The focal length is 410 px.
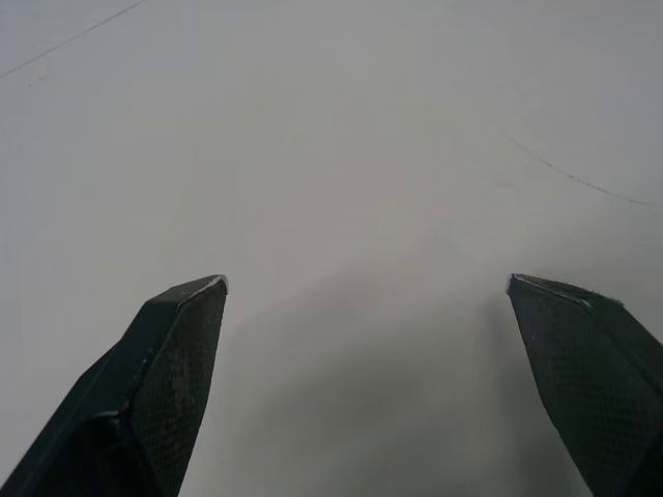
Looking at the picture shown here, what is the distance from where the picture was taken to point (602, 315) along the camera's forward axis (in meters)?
0.069

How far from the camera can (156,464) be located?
0.198 ft

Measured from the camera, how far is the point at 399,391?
0.103 m

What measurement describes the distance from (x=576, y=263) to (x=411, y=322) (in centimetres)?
4.8

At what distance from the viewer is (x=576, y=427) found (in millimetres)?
72

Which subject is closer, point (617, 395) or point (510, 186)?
point (617, 395)

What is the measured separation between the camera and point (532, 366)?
87 mm

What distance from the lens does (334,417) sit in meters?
0.098

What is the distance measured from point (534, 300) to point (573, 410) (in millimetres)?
23

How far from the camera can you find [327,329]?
11.8 centimetres

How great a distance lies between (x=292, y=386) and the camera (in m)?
0.105

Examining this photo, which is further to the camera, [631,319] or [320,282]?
[320,282]

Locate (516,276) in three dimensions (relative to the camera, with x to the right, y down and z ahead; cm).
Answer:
(4.2, 0.7, 9.3)

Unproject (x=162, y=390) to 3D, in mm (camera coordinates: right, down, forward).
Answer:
(-26, 22, 63)

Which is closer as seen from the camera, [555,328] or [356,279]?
[555,328]

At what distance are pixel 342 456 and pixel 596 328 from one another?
0.189 ft

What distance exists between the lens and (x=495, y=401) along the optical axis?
0.308 feet

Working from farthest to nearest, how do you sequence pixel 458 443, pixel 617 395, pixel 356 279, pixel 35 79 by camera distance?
pixel 35 79, pixel 356 279, pixel 458 443, pixel 617 395

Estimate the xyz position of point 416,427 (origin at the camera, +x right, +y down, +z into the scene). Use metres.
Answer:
(0.020, 0.042, 0.094)

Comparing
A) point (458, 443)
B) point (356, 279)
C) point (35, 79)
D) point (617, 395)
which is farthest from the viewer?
point (35, 79)

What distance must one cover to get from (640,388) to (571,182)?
85 millimetres

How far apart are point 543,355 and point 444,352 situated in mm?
28
